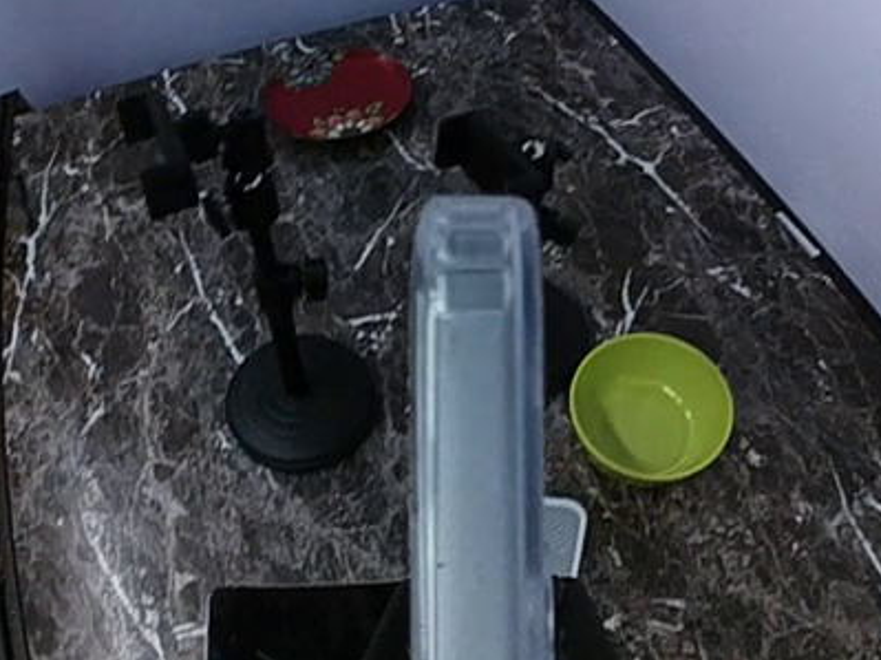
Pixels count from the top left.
the green bowl, width
Answer:
approx. 4.4 inches
Which of the two, the phone or the green bowl, is further from the camera?
Answer:
the green bowl
